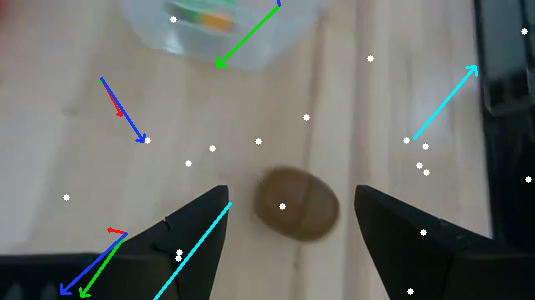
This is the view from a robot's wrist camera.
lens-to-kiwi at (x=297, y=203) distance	19 cm
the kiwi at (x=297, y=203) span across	7 cm
